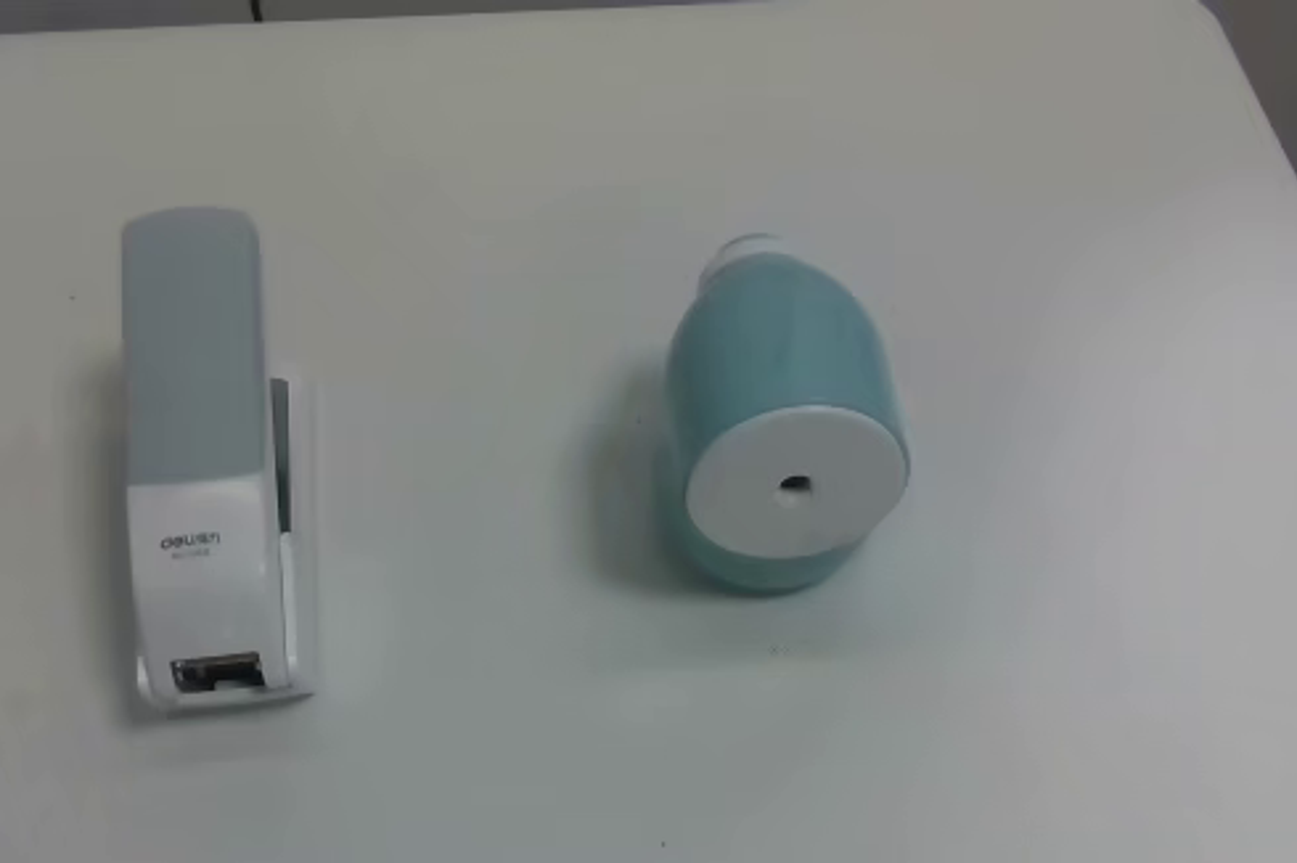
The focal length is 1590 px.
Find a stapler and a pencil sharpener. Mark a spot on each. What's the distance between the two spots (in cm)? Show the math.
Stapler: pixel (205, 451), depth ≈ 42.0 cm
Pencil sharpener: pixel (782, 451), depth ≈ 40.9 cm
Gap in the image plane ≈ 15.1 cm
Depth gap = 42.0 − 40.9 = 1.1 cm
Distance = √(gap in the image plane² + depth gap²) = √(15.1² + 1.1²) = 15.1 cm
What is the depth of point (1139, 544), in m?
0.484
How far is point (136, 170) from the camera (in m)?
0.592
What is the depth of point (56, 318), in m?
0.545
